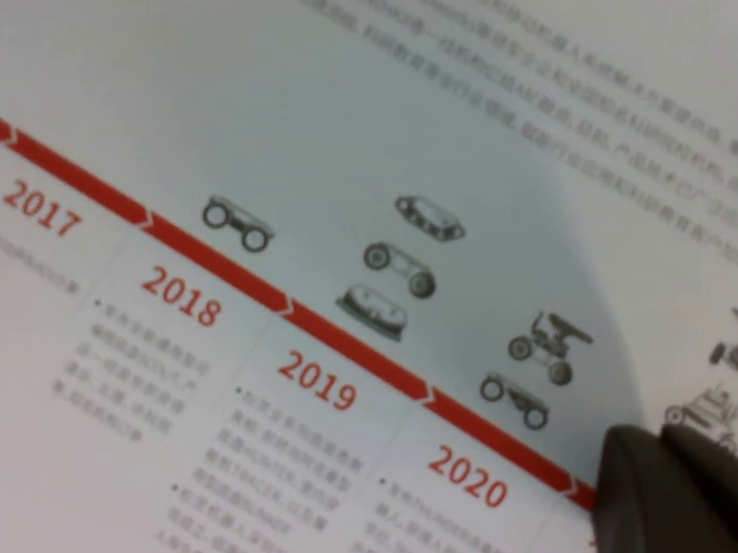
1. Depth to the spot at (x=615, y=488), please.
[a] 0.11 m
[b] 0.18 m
[a]
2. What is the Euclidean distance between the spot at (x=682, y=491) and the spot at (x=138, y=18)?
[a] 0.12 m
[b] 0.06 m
[a]
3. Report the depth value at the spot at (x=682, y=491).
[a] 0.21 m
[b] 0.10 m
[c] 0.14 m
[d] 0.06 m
[b]
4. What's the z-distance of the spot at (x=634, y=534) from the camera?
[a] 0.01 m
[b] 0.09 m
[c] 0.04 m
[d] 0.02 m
[b]
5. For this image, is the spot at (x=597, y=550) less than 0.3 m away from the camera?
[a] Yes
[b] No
[a]
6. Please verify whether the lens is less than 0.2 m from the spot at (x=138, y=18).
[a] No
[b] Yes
[b]
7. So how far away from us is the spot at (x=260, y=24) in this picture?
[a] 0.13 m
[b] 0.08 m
[a]
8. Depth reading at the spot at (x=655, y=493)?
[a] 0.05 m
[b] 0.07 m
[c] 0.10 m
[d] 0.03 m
[c]
